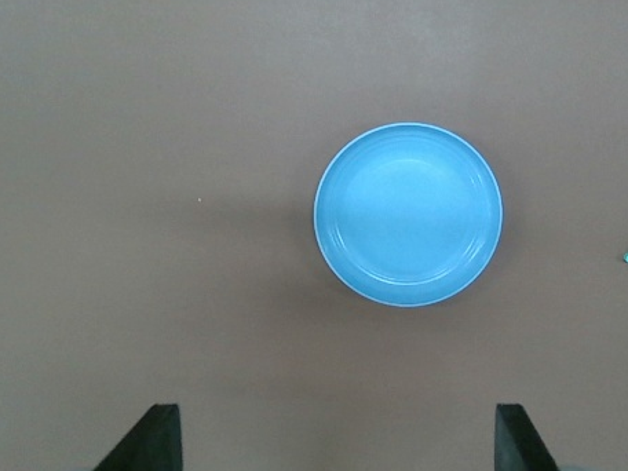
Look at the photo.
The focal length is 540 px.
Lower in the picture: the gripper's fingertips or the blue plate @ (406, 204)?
the gripper's fingertips
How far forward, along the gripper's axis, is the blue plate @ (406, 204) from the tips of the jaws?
roughly 414 mm
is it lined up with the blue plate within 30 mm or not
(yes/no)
no
